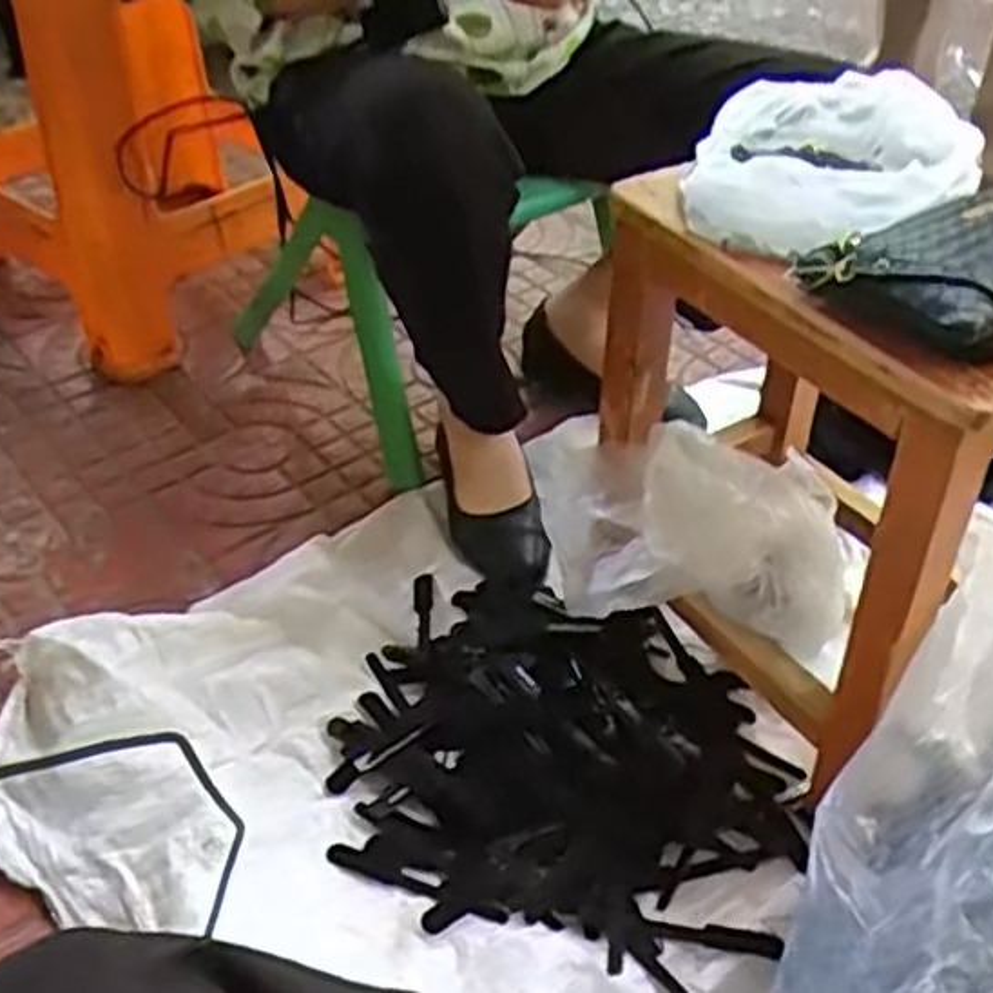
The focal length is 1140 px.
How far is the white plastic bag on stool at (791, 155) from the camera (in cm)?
74.4
